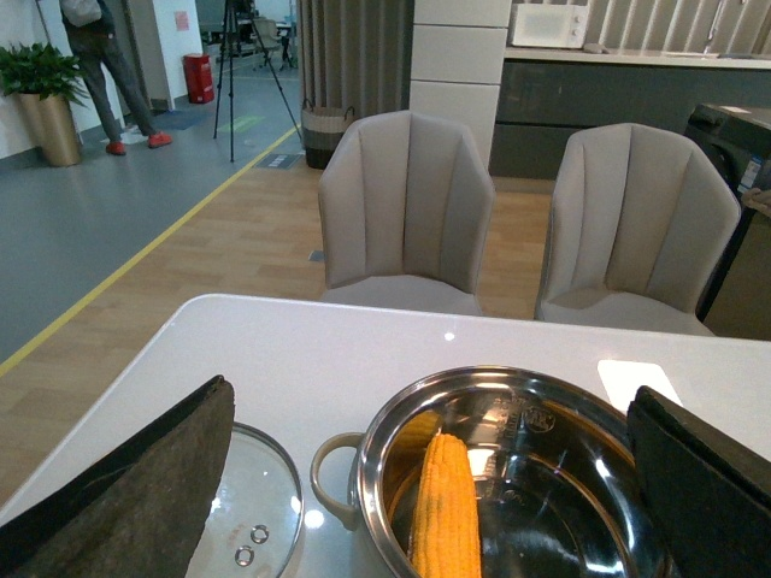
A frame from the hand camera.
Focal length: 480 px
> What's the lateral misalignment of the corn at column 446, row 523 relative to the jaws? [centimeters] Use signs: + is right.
3.5
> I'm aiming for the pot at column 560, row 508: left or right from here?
right
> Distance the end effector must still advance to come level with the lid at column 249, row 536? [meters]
0.198
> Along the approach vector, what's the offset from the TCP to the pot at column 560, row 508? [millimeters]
200
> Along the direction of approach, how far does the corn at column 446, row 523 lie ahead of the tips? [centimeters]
13.4
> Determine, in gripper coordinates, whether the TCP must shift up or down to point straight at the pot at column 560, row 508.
down
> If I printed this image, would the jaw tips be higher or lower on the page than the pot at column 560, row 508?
higher
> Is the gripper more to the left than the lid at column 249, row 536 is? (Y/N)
N
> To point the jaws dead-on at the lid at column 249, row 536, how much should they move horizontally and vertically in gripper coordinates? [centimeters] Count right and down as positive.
-13.5, 34.9
